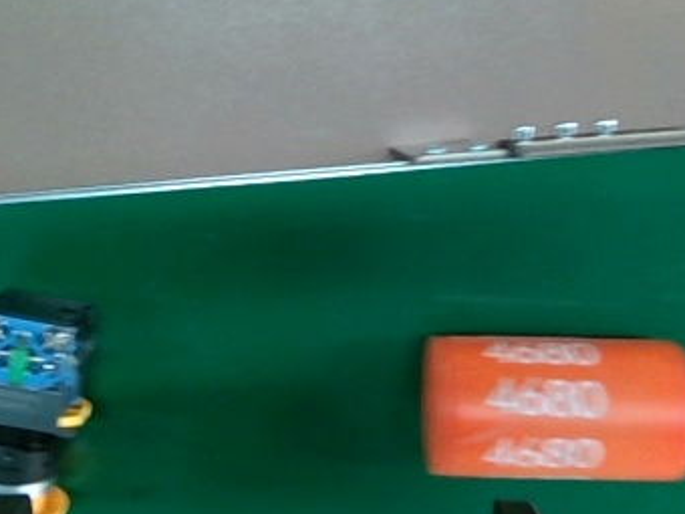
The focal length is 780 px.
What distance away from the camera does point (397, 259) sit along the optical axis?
276mm

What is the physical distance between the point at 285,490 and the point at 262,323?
6.5cm

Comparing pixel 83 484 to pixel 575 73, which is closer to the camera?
pixel 83 484

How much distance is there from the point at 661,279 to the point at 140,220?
0.186 metres

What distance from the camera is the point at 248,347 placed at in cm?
28.1

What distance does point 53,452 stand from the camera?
11.10 inches

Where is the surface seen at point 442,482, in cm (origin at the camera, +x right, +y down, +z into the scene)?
(3.7, 8.4, 29.3)

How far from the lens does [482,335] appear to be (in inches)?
11.10

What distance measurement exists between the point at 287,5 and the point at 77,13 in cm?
8.8

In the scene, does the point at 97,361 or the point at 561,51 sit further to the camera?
the point at 561,51

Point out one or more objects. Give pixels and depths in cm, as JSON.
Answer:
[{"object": "button", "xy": [25, 404], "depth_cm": 26.7}, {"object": "orange cylinder", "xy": [563, 404], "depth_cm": 26.4}]

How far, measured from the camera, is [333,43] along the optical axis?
32.4 centimetres

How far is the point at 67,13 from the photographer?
1.049 ft

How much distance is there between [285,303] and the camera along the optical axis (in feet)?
0.913

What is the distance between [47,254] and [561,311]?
0.184 meters

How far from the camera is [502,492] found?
0.966 ft

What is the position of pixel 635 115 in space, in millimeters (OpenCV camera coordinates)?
(124, -60, 332)
